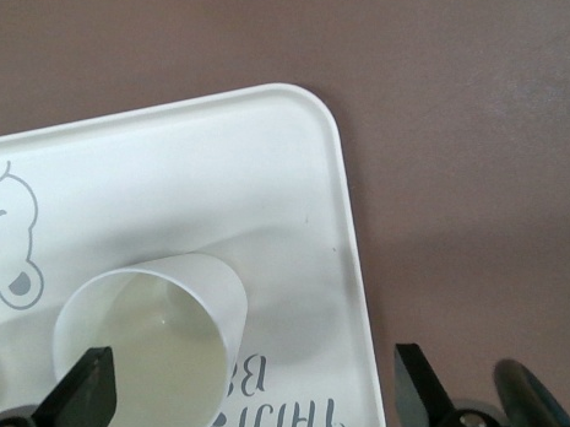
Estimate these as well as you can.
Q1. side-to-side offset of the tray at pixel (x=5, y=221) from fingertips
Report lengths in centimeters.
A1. Close to 15.8 centimetres to the left.

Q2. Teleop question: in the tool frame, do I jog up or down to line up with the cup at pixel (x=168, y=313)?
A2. Go down.

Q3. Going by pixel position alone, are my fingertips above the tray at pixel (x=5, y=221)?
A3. No.

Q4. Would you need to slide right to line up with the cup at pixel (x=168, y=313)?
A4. no

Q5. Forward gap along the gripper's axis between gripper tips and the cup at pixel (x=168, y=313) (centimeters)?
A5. 10.7 centimetres forward.

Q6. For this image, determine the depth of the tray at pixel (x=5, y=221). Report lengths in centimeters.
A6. Maybe 28.7 centimetres.

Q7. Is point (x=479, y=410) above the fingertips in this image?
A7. No.

